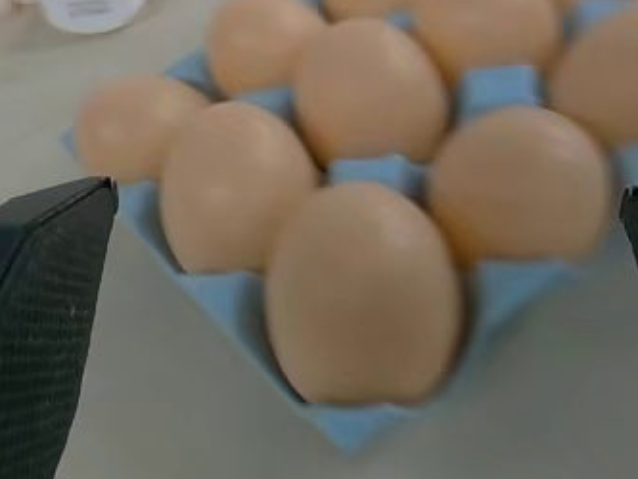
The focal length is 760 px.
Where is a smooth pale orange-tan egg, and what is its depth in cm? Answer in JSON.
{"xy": [363, 282], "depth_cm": 14.5}
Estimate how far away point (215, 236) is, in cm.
17.4
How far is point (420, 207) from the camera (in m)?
0.179
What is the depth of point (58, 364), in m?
0.080
